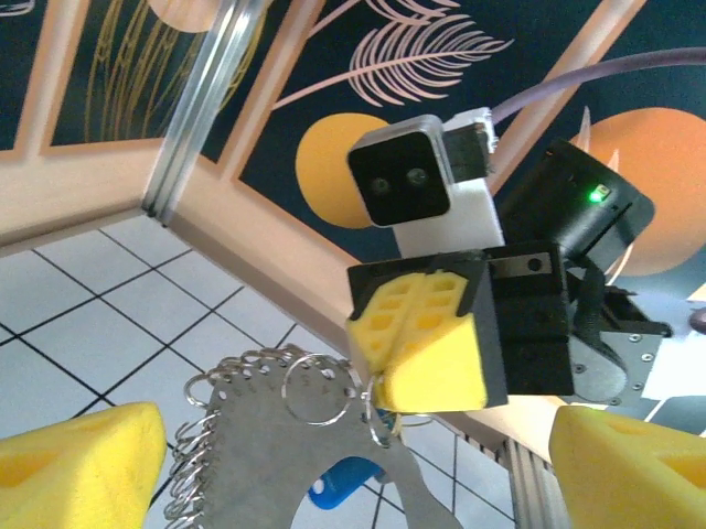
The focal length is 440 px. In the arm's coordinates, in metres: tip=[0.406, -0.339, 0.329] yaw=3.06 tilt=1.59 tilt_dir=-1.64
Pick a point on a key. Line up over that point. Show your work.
Key: at (342, 485)
Where the gripper would land: below the picture
Offset right in the picture ≈ 0.029 m
Offset up in the picture ≈ 0.037 m
Picture right, in the arm's axes = (cos(yaw), sin(yaw)) = (cos(3.06), sin(3.06)) = (-0.997, 0.082)
Picture up, in the arm's axes = (-sin(yaw), cos(yaw)) = (-0.082, -0.997)
Move = offset right × picture right + offset up × picture up = 0.029 × (-0.997, 0.082) + 0.037 × (-0.082, -0.997) = (-0.032, -0.035) m
Target = tip + move = (0.406, -0.339) + (-0.032, -0.035) = (0.374, -0.374) m
Distance to move = √((-0.032)² + (-0.035)²) = 0.047 m
Lined up to begin with (within 0.02 m)? 0.047 ≥ 0.02, so no
